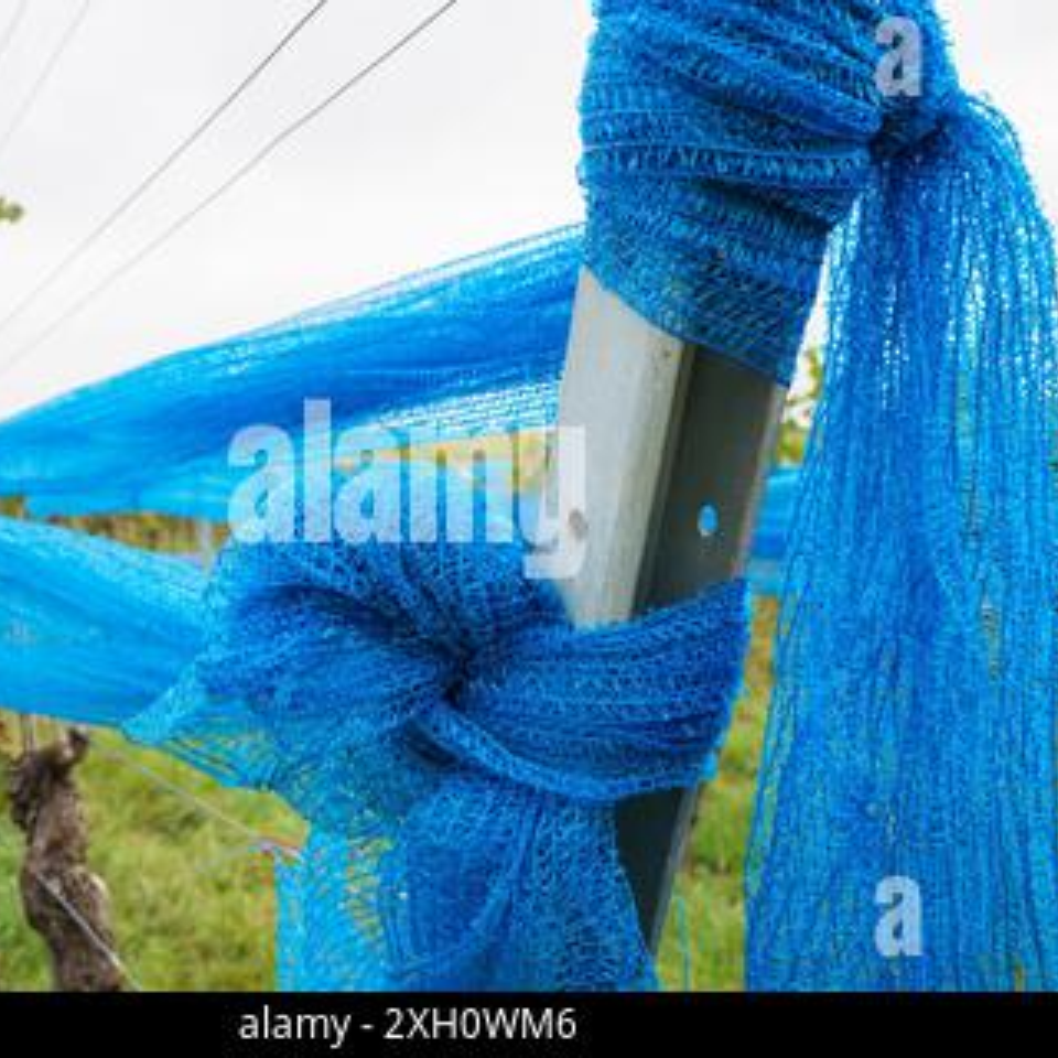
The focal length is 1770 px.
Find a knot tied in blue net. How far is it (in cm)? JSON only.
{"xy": [451, 752], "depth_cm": 59.1}
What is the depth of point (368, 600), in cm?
59.0
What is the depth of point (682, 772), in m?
0.58
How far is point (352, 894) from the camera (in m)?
0.62
